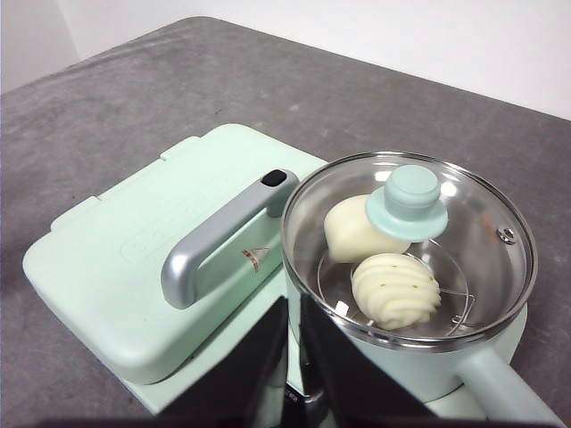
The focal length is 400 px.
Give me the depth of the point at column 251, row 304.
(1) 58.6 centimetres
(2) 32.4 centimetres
(2) 32.4 centimetres
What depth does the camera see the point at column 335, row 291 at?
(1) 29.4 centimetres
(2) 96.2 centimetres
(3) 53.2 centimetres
(1) 29.4 centimetres
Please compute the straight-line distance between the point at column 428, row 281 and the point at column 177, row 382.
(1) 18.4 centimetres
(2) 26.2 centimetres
(1) 18.4 centimetres
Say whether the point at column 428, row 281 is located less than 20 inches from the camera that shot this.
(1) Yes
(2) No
(1) Yes
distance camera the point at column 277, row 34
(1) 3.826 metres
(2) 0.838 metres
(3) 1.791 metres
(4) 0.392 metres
(2) 0.838 metres
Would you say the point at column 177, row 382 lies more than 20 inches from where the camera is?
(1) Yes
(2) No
(2) No
